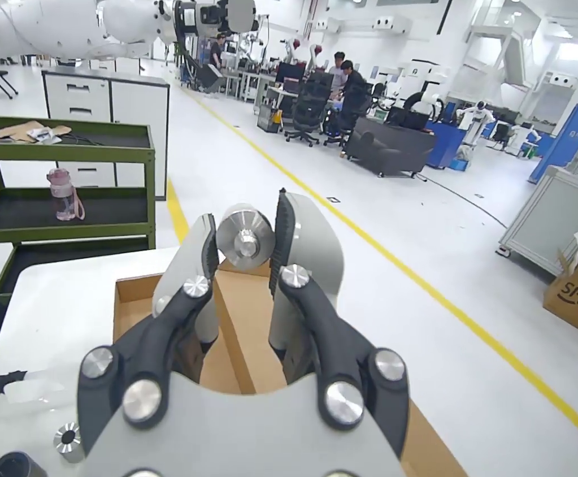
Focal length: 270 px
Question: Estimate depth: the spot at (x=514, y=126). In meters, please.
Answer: 5.912 m.

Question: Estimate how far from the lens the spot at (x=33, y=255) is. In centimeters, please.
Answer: 109.9 cm.

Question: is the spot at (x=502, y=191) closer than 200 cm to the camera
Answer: No.

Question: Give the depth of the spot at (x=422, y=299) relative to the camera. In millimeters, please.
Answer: 1723 mm.

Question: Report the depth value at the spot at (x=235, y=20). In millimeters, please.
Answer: 414 mm.

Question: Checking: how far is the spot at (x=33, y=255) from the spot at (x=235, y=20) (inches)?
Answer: 54.1 in.

